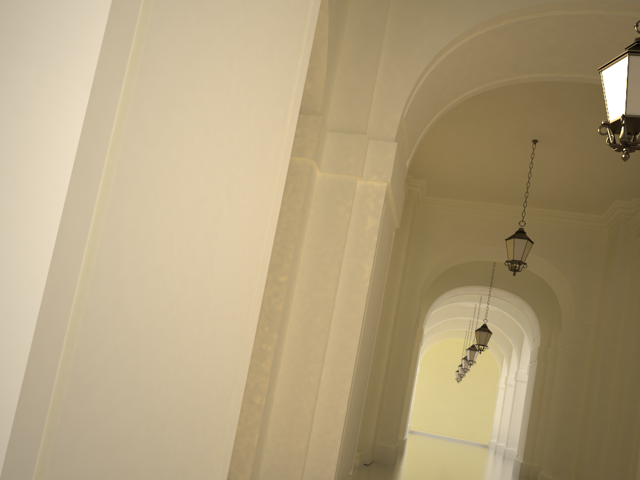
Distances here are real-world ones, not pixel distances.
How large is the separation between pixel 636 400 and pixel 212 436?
36.6 feet

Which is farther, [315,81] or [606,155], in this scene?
[606,155]

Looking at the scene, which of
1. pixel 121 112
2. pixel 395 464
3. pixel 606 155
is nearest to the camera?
pixel 121 112

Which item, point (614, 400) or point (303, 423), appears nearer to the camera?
point (303, 423)

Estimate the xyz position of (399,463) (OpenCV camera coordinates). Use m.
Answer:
(2.01, 5.60, 13.89)

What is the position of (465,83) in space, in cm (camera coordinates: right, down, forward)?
(172, -181, 722)

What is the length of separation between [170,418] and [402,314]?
491 inches

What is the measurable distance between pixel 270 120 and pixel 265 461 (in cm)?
384

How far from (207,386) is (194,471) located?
0.32 meters

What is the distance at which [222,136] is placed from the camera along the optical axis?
2020mm

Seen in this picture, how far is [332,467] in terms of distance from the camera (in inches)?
206

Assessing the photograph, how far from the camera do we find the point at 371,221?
19.3 ft

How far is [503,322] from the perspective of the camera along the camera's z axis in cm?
2653

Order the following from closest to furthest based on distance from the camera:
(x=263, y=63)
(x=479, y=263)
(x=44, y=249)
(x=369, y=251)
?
(x=44, y=249) < (x=263, y=63) < (x=369, y=251) < (x=479, y=263)

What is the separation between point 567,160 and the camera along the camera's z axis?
1140cm

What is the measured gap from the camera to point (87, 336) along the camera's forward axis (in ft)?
4.48

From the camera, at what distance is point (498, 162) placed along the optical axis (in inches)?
475

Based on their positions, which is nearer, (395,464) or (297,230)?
(297,230)

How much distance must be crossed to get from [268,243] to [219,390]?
2.34 feet

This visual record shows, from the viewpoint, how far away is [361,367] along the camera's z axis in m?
6.00

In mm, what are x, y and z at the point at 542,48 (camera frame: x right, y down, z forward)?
(2481, -2096, 6847)

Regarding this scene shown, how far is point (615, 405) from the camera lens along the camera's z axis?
37.4ft

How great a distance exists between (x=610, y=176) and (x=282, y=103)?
35.7 feet
